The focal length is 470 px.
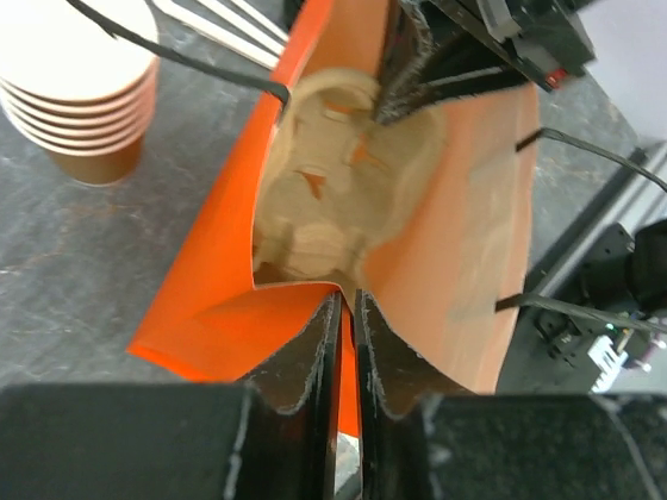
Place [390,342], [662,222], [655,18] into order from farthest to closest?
[655,18], [662,222], [390,342]

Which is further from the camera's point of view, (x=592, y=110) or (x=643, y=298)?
(x=592, y=110)

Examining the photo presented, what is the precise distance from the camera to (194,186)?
1.355ft

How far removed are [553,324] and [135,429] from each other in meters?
0.533

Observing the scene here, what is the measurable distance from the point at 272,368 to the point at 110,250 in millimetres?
334

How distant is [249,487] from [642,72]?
2.582 feet

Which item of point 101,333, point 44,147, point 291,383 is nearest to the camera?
point 291,383

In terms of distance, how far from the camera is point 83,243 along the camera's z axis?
372mm

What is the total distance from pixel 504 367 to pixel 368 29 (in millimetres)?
378

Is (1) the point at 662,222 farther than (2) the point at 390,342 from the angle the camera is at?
Yes

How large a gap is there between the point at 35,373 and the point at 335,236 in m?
0.243

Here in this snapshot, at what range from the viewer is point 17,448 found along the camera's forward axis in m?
0.032

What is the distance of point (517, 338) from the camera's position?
484 mm

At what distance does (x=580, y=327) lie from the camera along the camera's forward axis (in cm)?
50.4

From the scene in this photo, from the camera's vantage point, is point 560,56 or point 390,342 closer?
point 390,342

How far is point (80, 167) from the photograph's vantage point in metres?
0.334

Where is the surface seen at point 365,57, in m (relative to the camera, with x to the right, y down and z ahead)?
(0.014, -0.088, 0.211)

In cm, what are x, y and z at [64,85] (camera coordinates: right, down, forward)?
(-13.8, -8.5, 24.3)

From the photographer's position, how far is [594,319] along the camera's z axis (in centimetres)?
51.4

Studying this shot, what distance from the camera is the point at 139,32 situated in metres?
0.264

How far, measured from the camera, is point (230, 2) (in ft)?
1.550

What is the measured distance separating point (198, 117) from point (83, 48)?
0.181 metres

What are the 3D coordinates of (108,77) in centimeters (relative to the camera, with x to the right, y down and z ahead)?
(-12.0, -9.2, 25.2)
